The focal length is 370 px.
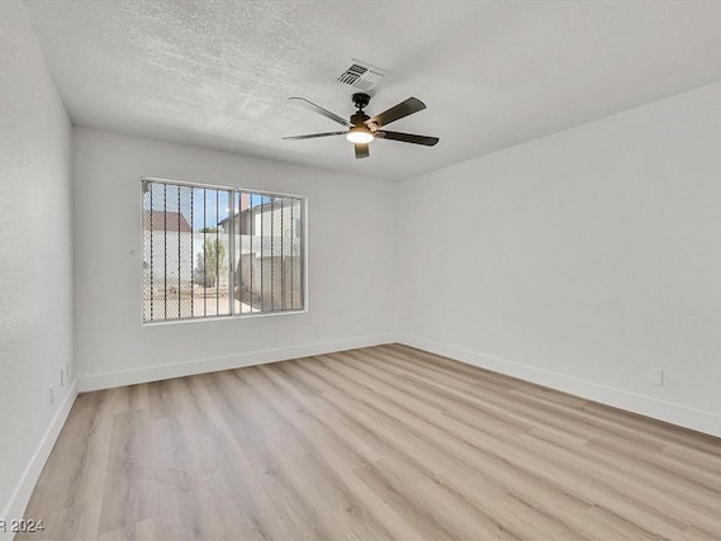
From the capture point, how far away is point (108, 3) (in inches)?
79.1

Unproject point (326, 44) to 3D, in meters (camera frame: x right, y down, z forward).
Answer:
(-0.21, -1.41, 2.31)

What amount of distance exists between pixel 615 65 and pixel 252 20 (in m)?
2.38

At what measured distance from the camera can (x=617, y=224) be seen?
10.6 feet

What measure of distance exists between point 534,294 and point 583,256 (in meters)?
0.67

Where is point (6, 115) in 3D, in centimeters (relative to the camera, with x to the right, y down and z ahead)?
(-166, -73, 181)

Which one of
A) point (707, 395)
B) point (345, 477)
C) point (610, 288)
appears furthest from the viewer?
point (610, 288)

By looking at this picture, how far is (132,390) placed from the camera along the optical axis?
150 inches

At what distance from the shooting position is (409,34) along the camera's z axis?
7.18 feet

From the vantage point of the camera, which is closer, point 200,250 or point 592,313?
point 592,313

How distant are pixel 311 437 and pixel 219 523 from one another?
96 cm

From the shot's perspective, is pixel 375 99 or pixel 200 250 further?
pixel 200 250

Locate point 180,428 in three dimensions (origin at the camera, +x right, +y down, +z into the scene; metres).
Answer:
(-1.40, 1.24, 2.94)

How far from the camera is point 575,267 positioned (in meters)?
3.56

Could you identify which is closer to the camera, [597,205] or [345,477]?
[345,477]

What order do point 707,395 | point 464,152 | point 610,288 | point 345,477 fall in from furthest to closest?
point 464,152
point 610,288
point 707,395
point 345,477

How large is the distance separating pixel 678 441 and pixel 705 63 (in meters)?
2.67

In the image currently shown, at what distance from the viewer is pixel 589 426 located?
284 centimetres

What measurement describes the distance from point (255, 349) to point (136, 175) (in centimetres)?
239

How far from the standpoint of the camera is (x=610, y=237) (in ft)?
10.8

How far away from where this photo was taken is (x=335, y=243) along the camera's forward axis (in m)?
5.42

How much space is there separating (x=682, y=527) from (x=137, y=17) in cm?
391

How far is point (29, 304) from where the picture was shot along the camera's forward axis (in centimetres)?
218
